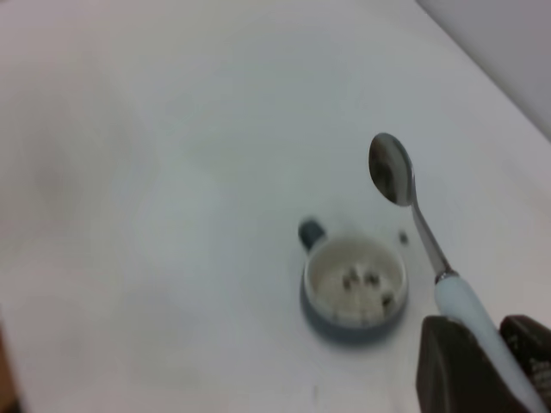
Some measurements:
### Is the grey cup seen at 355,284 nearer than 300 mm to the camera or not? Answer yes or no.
no

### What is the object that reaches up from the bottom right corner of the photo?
A spoon

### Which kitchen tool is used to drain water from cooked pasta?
A colander

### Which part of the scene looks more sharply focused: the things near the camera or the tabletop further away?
The things near the camera

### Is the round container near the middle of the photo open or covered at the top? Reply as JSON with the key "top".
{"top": "open"}

